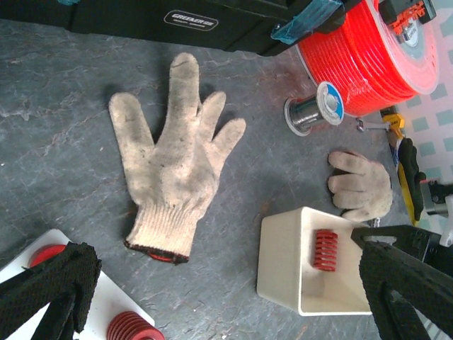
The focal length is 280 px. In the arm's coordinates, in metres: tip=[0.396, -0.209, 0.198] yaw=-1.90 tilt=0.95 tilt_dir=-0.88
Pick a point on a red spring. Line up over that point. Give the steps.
Red spring: at (325, 250)
Going straight down, the gripper lands at: (115, 270)
Offset right in the image: about 0.273 m
Offset up in the image: about 0.026 m
Image right, in the arm's axes = (cos(yaw), sin(yaw)) = (cos(-1.90), sin(-1.90)) = (-0.323, -0.946)
Image up, in the arm's axes = (-sin(yaw), cos(yaw)) = (0.946, -0.323)
Move = offset right * image right + offset up * image up = 0.273 * (-0.323, -0.946) + 0.026 * (0.946, -0.323) = (-0.064, -0.267) m
Goal = tip + move = (0.396, -0.209) + (-0.064, -0.267) = (0.332, -0.476) m
Distance to move = sqrt((-0.064)^2 + (-0.267)^2) = 0.275 m
Lined up already (within 0.02 m)? 0.275 >= 0.02, so no
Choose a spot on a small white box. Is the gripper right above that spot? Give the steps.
Small white box: at (283, 261)
Going straight down, the gripper lands at: (115, 270)
Offset right in the image: about 0.167 m
Offset up in the image: about 0.009 m
Image right, in the arm's axes = (cos(yaw), sin(yaw)) = (cos(-1.90), sin(-1.90)) = (-0.323, -0.946)
Image up, in the arm's axes = (-sin(yaw), cos(yaw)) = (0.946, -0.323)
Move = offset right * image right + offset up * image up = 0.167 * (-0.323, -0.946) + 0.009 * (0.946, -0.323) = (-0.045, -0.161) m
Goal = tip + move = (0.396, -0.209) + (-0.045, -0.161) = (0.351, -0.370) m
Distance to move = sqrt((-0.045)^2 + (-0.161)^2) = 0.167 m
Lined up (within 0.02 m)? 0.167 >= 0.02, so no
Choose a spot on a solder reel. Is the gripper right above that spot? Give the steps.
Solder reel: at (311, 110)
Going straight down, the gripper lands at: (115, 270)
Offset right in the image: about 0.232 m
Offset up in the image: about 0.220 m
Image right, in the arm's axes = (cos(yaw), sin(yaw)) = (cos(-1.90), sin(-1.90)) = (-0.323, -0.946)
Image up, in the arm's axes = (-sin(yaw), cos(yaw)) = (0.946, -0.323)
Move = offset right * image right + offset up * image up = 0.232 * (-0.323, -0.946) + 0.220 * (0.946, -0.323) = (0.133, -0.291) m
Goal = tip + move = (0.396, -0.209) + (0.133, -0.291) = (0.529, -0.500) m
Distance to move = sqrt(0.133^2 + (-0.291)^2) = 0.320 m
Lined up (within 0.02 m)? 0.320 >= 0.02, so no
